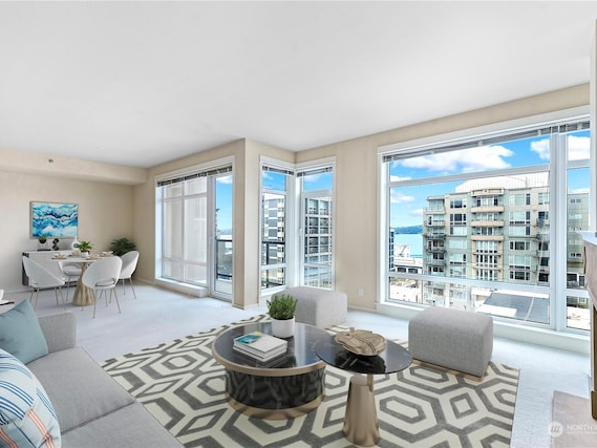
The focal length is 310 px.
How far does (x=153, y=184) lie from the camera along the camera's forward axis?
646 cm

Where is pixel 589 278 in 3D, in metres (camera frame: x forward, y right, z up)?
(1.84, 1.66, -0.31)

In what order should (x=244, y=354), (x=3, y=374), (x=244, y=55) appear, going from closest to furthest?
(x=3, y=374), (x=244, y=354), (x=244, y=55)

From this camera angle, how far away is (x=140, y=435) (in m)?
1.19

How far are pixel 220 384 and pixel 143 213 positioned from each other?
554cm

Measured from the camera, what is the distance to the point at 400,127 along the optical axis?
13.6ft

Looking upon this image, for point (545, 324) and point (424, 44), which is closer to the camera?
point (424, 44)

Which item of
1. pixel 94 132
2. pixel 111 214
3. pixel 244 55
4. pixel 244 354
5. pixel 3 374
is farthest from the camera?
pixel 111 214

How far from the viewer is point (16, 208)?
18.4ft

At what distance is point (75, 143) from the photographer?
15.4 ft

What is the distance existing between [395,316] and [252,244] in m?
2.24

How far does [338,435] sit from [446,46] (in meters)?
2.71

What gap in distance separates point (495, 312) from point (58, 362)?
13.4 ft

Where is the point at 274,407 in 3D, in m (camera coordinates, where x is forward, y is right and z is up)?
(1.92, -0.15, -1.13)

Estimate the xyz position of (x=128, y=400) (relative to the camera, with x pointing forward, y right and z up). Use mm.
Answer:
(1472, -817, -846)

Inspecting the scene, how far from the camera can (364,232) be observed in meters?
4.50

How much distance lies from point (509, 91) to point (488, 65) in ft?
2.33

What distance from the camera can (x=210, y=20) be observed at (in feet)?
6.57

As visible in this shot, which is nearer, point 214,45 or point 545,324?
point 214,45

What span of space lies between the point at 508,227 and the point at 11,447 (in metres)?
4.17

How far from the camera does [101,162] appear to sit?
234 inches

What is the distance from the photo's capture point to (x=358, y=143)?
4.59m
